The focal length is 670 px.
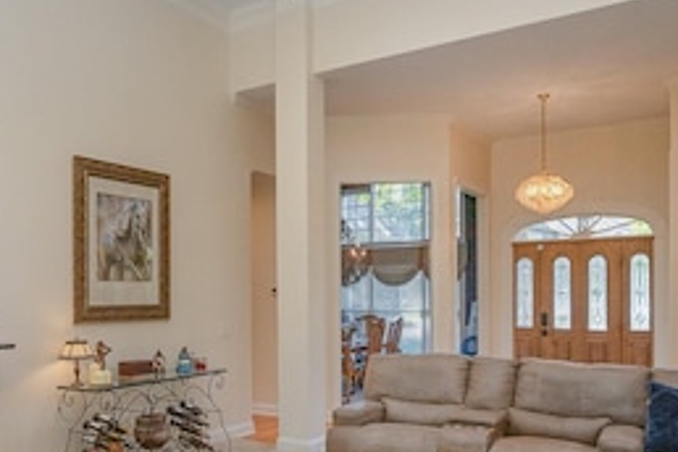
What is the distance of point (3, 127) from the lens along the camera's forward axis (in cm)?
441

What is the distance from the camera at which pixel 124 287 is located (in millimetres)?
5244

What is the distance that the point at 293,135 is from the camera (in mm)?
6248

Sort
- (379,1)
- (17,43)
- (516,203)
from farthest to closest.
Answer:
(516,203) > (379,1) > (17,43)

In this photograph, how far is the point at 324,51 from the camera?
6.34 m

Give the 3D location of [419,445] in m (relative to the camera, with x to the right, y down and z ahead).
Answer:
(0.49, 1.47, 4.44)

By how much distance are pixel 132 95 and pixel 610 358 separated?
280 inches

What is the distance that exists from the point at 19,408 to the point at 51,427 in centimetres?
33

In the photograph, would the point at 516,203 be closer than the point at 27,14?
No

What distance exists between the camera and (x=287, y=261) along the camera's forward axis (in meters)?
6.10

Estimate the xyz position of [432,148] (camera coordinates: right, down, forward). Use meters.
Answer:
(0.93, -0.80, 8.06)

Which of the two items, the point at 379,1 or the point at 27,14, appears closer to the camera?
the point at 27,14

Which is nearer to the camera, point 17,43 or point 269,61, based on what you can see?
point 17,43

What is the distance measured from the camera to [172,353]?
5750mm

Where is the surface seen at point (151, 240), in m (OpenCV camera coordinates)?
(-1.65, 0.14, 5.57)

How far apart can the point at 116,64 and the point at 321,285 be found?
2.67 metres

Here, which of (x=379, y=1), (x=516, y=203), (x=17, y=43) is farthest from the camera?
(x=516, y=203)

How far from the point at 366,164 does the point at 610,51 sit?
2.69 m

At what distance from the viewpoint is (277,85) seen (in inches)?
253

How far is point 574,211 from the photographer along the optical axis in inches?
360

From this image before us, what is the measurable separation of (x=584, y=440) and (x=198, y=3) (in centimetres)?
483

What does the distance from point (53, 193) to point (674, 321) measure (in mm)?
6220

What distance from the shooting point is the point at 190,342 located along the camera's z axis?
5946 mm
